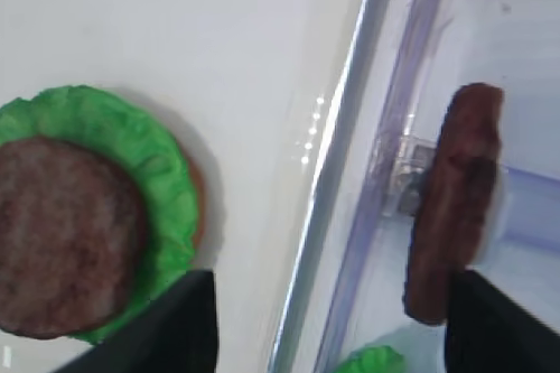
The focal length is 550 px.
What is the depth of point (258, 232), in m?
0.27
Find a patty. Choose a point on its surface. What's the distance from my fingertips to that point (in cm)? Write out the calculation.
Where the fingertips would meet: at (330, 305), depth ≈ 12.2 cm
Patty: at (58, 221), depth ≈ 23.7 cm
Forward = object depth - fingertip depth = 23.7 - 12.2 = 11.5 cm
Right of the fingertips ≈ -11.8 cm
Down from the fingertips ≈ -1.3 cm
Straight-line distance = √(forward² + right² + down²) = √(11.5² + (-11.8)² + (-1.3)²) = 16.5 cm
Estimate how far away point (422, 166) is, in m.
0.26
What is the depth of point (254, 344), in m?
0.28
